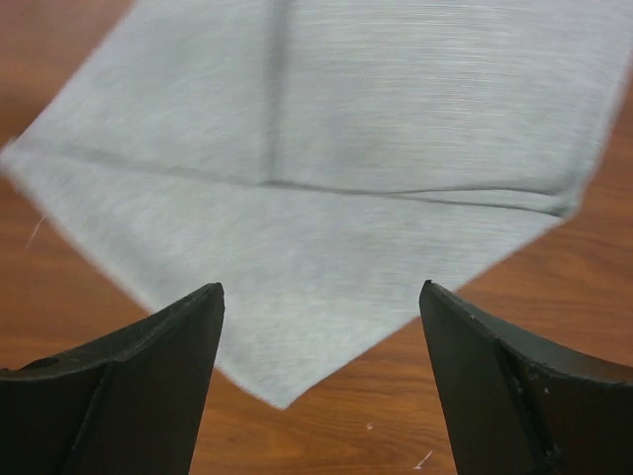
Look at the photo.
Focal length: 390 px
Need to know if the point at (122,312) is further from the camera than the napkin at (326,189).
Yes.
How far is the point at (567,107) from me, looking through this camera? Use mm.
Approx. 214mm.
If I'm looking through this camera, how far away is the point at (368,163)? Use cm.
Approx. 22.6cm.
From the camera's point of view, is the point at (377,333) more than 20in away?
No.
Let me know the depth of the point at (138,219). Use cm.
Approx. 23.9cm.
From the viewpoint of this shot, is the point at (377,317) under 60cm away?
Yes.
